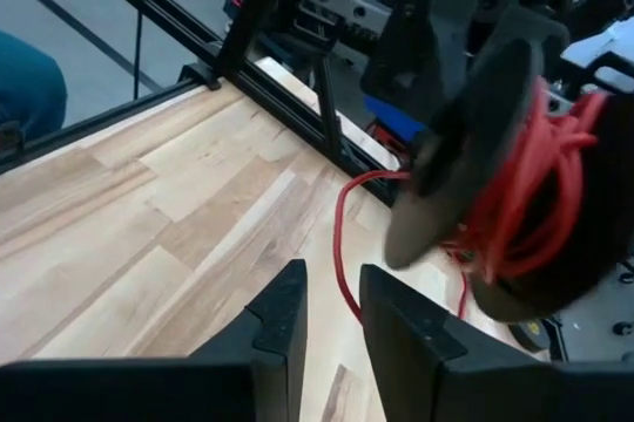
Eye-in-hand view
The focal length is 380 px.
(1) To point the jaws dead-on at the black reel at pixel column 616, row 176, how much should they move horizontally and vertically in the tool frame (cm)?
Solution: right: 5.7 cm, then up: 3.5 cm
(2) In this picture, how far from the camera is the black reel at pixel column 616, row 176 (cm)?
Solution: 8.0 cm
